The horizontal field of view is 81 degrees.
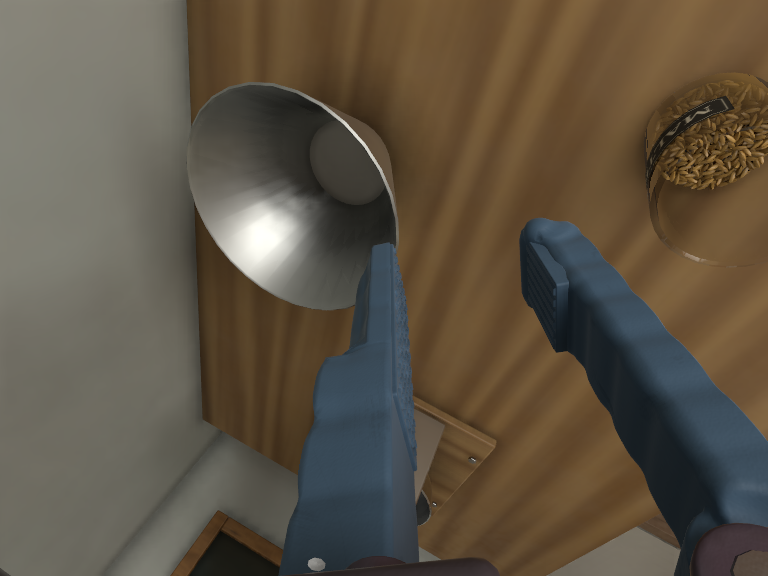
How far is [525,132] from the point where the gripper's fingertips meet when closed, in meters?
0.178

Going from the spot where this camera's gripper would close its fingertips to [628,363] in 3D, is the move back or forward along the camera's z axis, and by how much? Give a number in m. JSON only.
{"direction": "back", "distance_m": 0.089}

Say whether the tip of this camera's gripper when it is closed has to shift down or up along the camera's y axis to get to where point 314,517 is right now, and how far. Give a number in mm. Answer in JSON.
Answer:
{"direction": "down", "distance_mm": 53}

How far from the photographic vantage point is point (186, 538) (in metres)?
0.796

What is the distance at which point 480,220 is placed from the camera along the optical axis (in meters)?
0.368

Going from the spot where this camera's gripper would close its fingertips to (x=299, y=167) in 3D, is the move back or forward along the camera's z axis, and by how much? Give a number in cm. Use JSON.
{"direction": "forward", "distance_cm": 18.7}

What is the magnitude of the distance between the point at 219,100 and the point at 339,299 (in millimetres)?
160

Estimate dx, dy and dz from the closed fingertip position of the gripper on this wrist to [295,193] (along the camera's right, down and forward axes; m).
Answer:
(-0.086, -0.077, 0.190)

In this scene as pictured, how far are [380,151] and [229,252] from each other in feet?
0.495

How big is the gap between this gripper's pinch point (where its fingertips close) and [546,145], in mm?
181

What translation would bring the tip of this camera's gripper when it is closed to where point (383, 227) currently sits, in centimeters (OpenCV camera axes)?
(-0.8, -4.1, 14.4)

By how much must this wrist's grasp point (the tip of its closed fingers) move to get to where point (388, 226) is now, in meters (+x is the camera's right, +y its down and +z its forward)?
(-0.005, -0.040, 0.128)

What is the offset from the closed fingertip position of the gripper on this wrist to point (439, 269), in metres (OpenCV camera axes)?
(0.043, -0.011, 0.209)

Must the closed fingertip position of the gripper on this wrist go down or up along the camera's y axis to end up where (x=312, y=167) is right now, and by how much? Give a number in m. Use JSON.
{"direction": "up", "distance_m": 0.102}

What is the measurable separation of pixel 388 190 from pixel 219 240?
6.49 inches

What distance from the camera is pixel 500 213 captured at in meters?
0.357

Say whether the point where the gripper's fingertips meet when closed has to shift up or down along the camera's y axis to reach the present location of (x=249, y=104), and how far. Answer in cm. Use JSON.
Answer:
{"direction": "up", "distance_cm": 11.7}

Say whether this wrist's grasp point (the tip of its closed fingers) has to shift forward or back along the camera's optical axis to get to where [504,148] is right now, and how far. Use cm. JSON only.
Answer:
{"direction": "forward", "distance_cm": 12.4}

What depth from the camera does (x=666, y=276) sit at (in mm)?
333

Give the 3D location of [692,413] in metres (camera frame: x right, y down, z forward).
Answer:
(0.067, 0.027, 0.097)
